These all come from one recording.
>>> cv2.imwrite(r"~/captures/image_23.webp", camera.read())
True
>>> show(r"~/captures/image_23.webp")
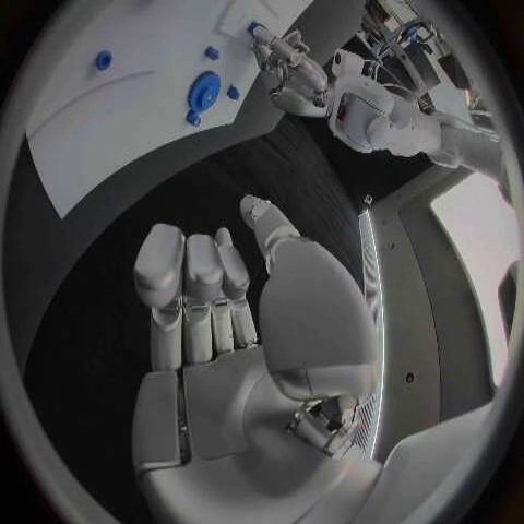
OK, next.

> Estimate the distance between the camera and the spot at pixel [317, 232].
122 cm
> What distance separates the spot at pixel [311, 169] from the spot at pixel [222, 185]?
128 cm
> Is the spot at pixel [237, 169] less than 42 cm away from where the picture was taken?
no
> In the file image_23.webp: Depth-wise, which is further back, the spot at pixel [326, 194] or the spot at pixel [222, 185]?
the spot at pixel [326, 194]
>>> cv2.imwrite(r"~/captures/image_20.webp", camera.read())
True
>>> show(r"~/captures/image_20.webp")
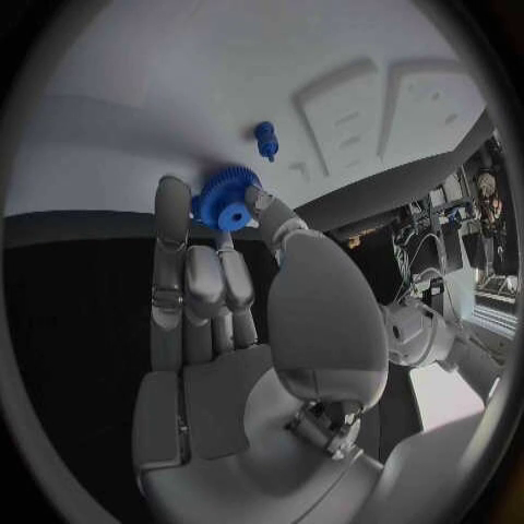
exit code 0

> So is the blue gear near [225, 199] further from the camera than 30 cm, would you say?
no
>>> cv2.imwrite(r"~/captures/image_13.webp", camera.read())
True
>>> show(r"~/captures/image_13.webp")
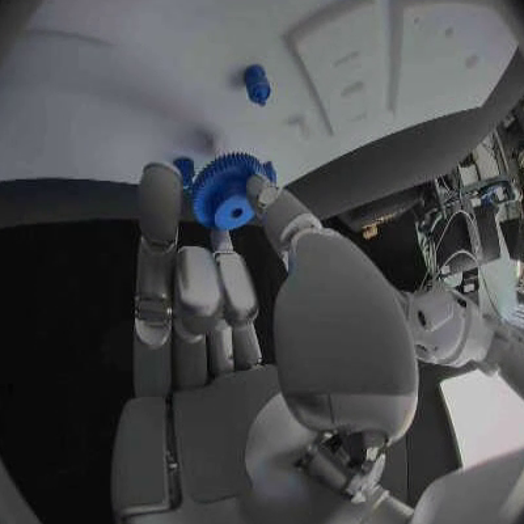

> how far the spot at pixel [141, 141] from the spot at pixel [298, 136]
14 cm
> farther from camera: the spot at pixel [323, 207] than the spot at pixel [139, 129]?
yes
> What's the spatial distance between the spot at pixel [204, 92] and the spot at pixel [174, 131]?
4 cm
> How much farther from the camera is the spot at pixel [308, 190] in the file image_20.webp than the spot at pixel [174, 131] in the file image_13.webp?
8 cm
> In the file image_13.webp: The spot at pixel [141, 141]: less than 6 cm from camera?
no
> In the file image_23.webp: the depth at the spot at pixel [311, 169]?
158 cm
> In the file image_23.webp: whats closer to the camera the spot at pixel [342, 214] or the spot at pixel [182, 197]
the spot at pixel [182, 197]
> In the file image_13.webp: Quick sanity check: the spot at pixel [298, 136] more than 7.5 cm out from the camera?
yes
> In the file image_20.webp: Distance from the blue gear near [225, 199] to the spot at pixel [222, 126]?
5 cm
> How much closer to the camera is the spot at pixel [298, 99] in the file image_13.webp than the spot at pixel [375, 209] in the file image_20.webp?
28 cm
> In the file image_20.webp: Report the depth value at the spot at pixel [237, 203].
12 cm
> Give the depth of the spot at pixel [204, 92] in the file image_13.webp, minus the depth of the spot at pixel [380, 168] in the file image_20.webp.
-5 cm
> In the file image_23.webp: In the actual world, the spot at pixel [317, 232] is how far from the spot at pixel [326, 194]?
66 cm
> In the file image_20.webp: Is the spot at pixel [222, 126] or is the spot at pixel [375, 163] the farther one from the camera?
the spot at pixel [375, 163]
